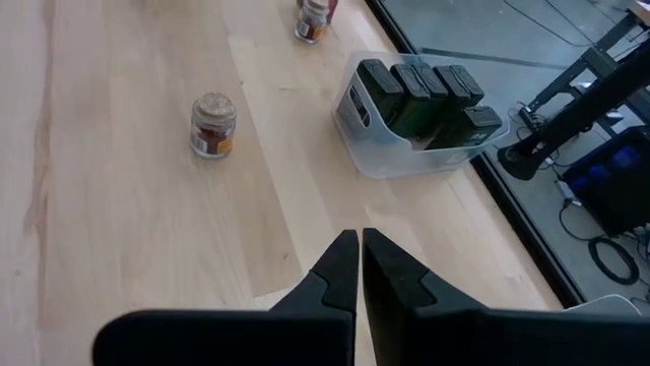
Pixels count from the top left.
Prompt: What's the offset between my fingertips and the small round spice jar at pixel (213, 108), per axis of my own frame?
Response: 0.11 m to the left, 0.02 m up, 0.21 m forward

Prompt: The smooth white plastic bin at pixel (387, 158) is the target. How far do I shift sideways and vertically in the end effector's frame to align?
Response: 0.05 m to the right, 0.04 m down

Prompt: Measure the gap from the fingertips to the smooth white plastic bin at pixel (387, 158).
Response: 0.26 m

